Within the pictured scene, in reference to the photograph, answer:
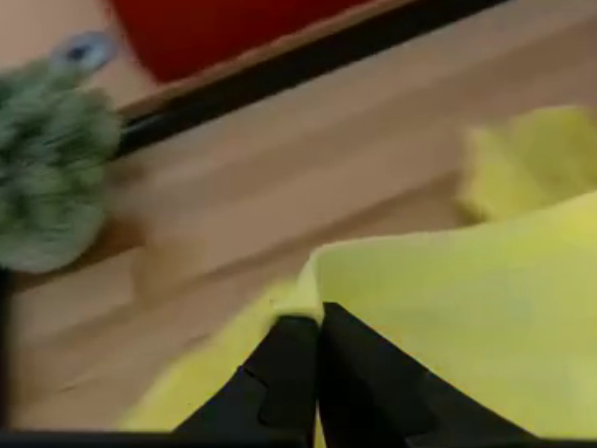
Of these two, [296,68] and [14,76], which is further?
[296,68]

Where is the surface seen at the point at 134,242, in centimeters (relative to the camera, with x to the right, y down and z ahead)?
(-12.2, 1.3, 38.7)

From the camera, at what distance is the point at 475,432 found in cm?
5.8

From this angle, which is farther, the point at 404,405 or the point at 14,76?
the point at 14,76

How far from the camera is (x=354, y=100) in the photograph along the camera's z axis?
16.87 inches

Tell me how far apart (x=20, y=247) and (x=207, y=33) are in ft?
0.76

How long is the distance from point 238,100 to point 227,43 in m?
0.05

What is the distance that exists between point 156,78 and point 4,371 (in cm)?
26.3

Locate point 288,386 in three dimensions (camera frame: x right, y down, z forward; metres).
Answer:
(-0.001, 0.021, 0.068)

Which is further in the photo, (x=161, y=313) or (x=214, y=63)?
(x=214, y=63)

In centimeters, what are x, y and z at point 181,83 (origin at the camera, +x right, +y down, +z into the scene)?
(-10.2, -12.2, 45.8)

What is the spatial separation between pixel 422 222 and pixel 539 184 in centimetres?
7.2

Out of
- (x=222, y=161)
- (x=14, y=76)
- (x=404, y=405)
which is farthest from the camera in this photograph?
(x=222, y=161)

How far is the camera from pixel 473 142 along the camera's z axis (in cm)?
37.8

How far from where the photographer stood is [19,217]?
29.9 centimetres

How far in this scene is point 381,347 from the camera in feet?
0.27

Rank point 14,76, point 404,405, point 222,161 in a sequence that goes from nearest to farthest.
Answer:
point 404,405 < point 14,76 < point 222,161

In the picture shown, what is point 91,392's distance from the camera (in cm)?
32.7

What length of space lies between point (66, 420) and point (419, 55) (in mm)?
375

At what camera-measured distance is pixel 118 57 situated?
50.0 centimetres

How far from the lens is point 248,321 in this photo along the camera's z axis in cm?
33.8

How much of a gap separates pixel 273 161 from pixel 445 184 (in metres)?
0.12

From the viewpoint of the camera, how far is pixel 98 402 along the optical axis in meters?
0.32
